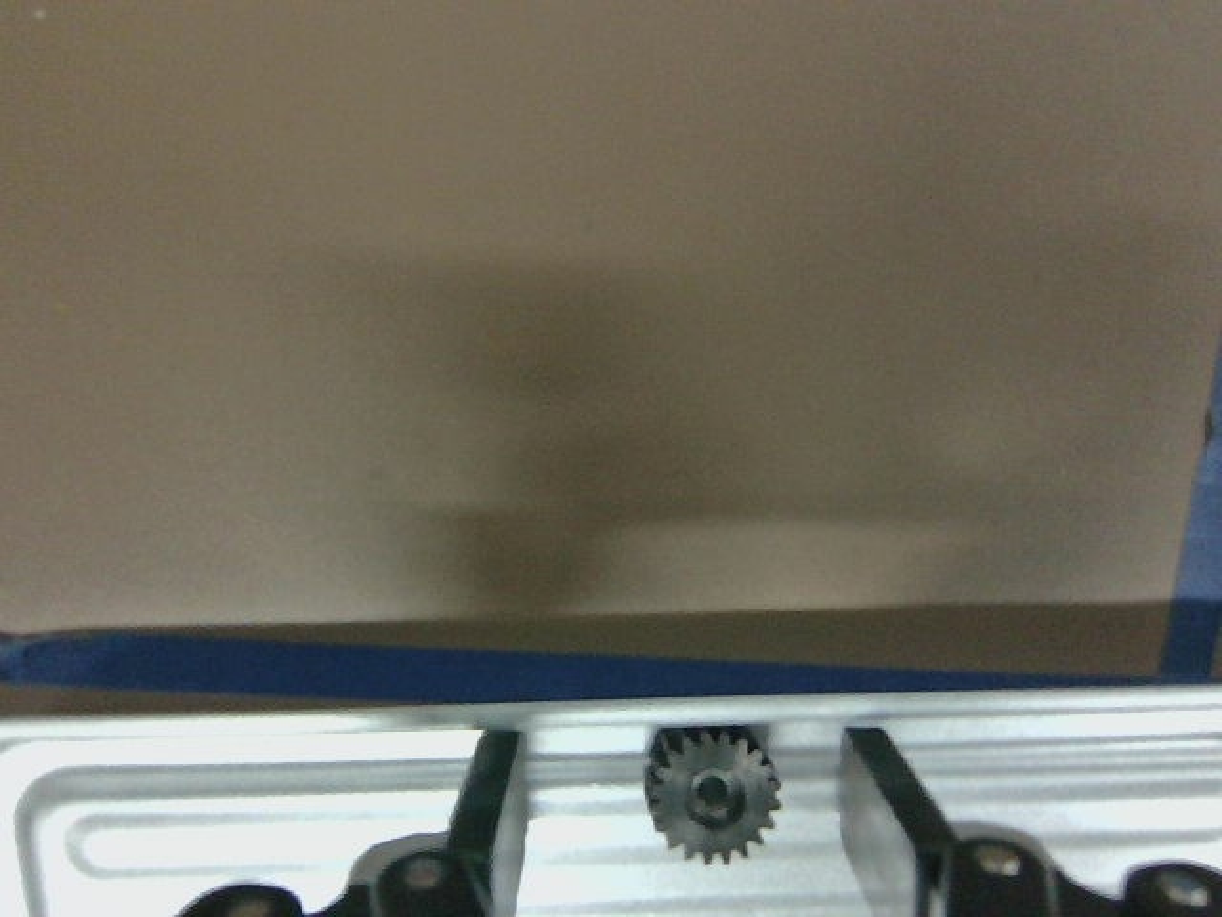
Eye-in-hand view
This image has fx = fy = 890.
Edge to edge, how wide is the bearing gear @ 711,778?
Roughly 2.1 cm.
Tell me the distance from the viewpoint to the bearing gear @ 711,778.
Roughly 14.4 cm.
